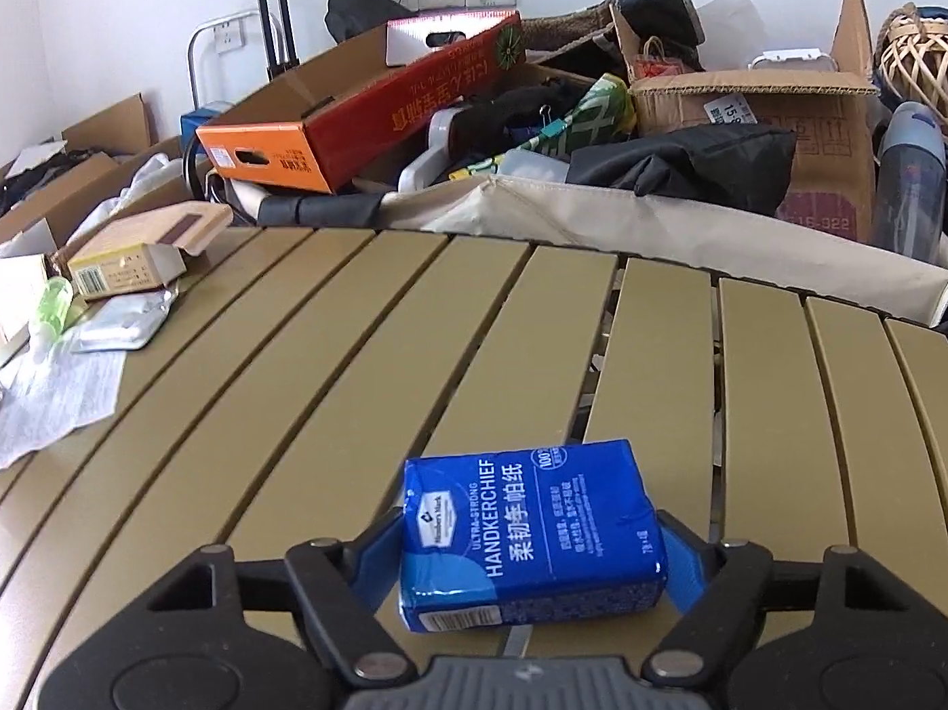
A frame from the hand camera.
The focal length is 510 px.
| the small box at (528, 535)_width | 69 millimeters |
